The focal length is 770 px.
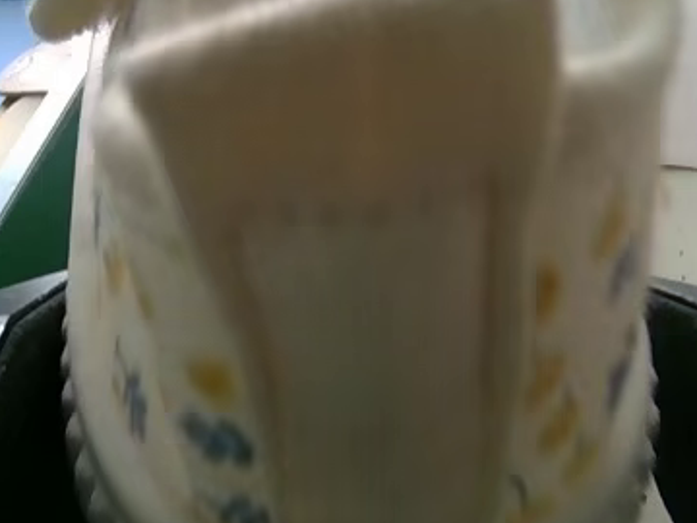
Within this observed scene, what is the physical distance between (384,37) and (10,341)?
44mm

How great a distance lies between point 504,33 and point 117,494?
4.8 cm

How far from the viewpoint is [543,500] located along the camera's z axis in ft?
0.208

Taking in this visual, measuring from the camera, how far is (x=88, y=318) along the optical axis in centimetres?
6.4

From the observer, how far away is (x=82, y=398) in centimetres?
6.6

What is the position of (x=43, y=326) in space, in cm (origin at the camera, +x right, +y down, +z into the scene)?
(-3.0, 0.6, 7.2)

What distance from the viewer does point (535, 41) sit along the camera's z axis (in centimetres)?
5.6

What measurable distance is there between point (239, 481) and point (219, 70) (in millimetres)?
31

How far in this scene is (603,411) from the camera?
0.065 m

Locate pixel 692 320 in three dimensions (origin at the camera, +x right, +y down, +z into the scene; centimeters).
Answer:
(3.4, 0.6, 8.0)

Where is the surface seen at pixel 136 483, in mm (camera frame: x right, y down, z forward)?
(-18, 19, 62)

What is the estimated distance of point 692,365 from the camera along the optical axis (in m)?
0.079

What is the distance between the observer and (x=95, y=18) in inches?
2.56

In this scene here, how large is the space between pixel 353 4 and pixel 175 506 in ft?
0.135

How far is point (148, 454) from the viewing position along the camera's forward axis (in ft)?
0.201

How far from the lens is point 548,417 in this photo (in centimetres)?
6.2
